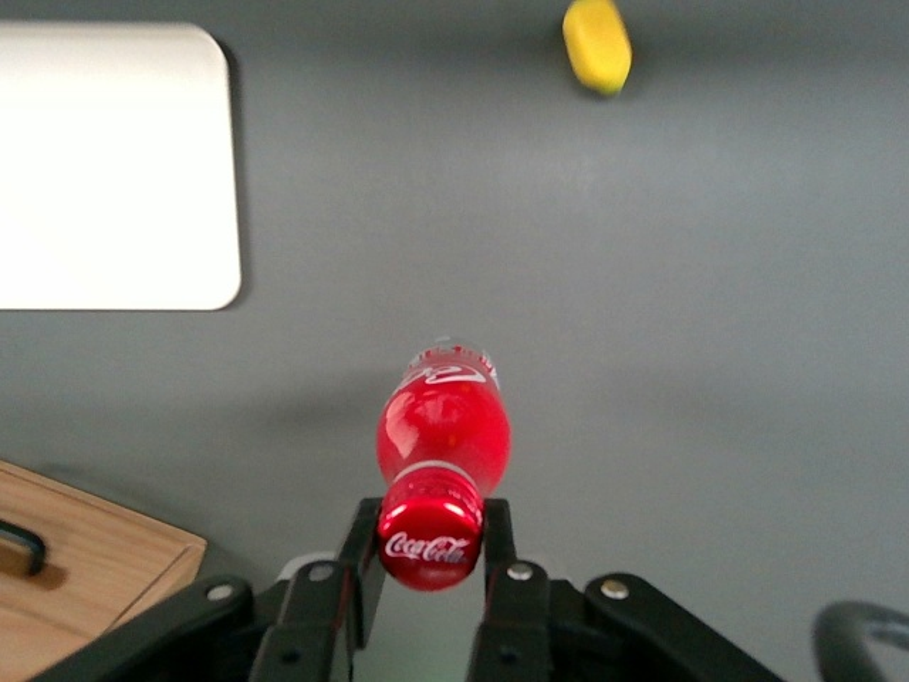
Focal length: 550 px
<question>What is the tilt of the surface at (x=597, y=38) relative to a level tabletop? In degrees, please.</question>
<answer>around 8 deg</answer>
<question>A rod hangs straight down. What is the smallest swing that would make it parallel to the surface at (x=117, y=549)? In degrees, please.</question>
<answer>around 18 deg</answer>
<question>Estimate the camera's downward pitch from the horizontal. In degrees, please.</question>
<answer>around 80 deg</answer>
